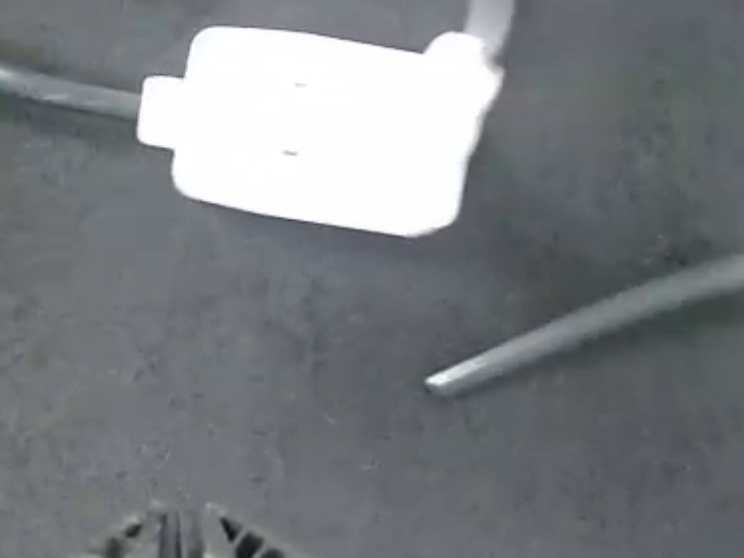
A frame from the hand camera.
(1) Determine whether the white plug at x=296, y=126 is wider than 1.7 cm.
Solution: yep
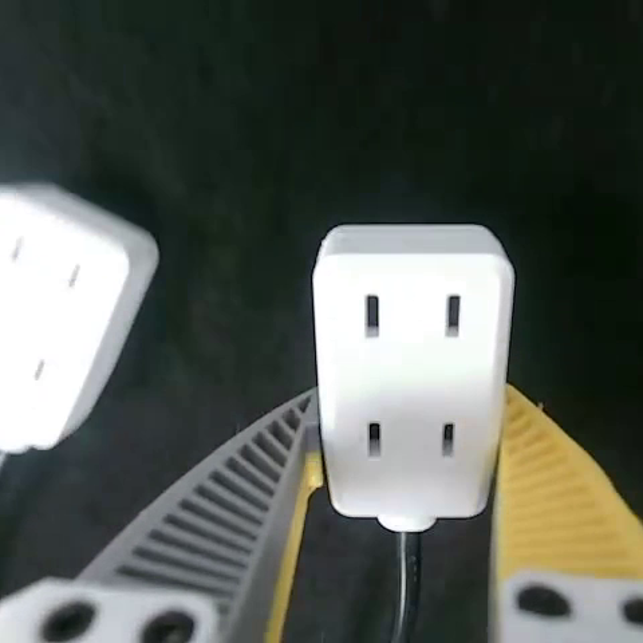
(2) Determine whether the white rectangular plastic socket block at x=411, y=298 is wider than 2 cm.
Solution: yep
